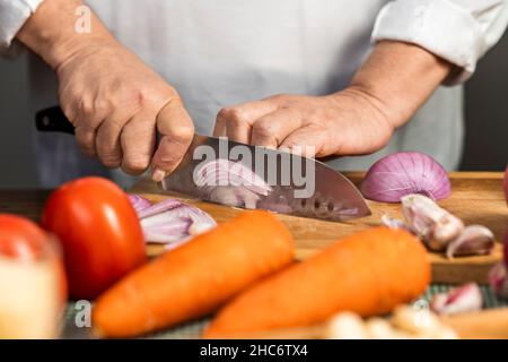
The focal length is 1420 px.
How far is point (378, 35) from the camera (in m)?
1.36
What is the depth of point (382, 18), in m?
1.36
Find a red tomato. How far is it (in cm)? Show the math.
Position in the image: (94, 234)
Endpoints: (80, 179), (107, 286)
Size in pixels = sqrt((107 - 80)^2 + (286 - 179)^2) = 110 px
Real size ≈ 7.6 cm
Depth = focal length * real size / size in pixels = 1420 * 7.6 / 110 = 98.1 cm
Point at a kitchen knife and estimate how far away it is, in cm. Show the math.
Position in the image: (253, 180)
Endpoints: (36, 123), (366, 205)
Size in pixels = sqrt((366 - 36)^2 + (205 - 123)^2) = 340 px
Real size ≈ 28.4 cm
Depth = focal length * real size / size in pixels = 1420 * 28.4 / 340 = 118.6 cm
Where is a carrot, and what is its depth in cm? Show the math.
Position in the image: (333, 284)
Endpoints: (204, 334), (426, 255)
Size in pixels = sqrt((426 - 204)^2 + (334 - 255)^2) = 236 px
Real size ≈ 15.7 cm
Depth = focal length * real size / size in pixels = 1420 * 15.7 / 236 = 94.5 cm
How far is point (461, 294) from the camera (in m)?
0.96
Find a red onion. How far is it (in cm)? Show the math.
Position in the image: (405, 178)
Endpoints: (364, 180), (447, 175)
Size in pixels = sqrt((447 - 364)^2 + (180 - 175)^2) = 83 px
Real size ≈ 7.1 cm
Depth = focal length * real size / size in pixels = 1420 * 7.1 / 83 = 121.5 cm
